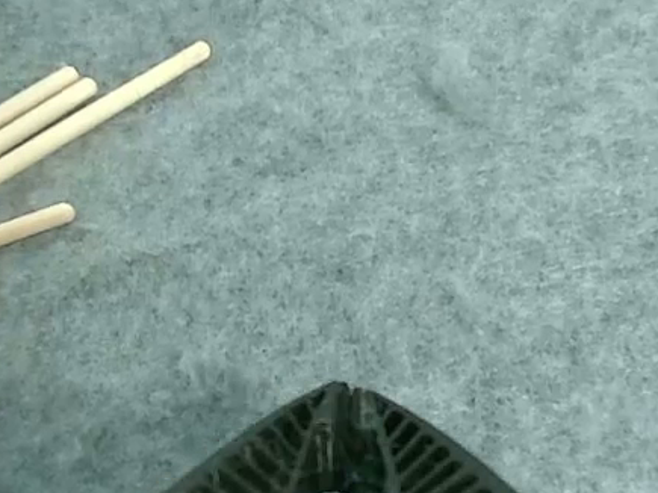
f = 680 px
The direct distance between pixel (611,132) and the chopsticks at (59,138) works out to 15 cm.
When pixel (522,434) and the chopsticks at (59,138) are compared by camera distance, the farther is the chopsticks at (59,138).
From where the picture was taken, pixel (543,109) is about 19 cm away.
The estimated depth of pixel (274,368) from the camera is 17 cm.
